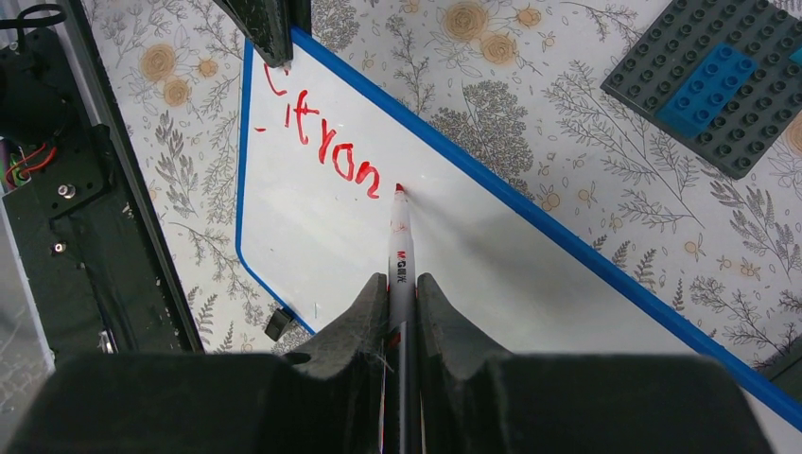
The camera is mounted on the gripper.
To pick up the blue brick located at (725, 68), how wide is it across, in metres? Answer in a sentence. Answer: To grasp the blue brick located at (725, 68), the gripper must open about 0.032 metres.
I'd like to know which is nearer the camera: the whiteboard or the blue brick located at (725, 68). Answer in a sentence. Answer: Weighing the whiteboard against the blue brick located at (725, 68) for camera distance, the nearer is the whiteboard.
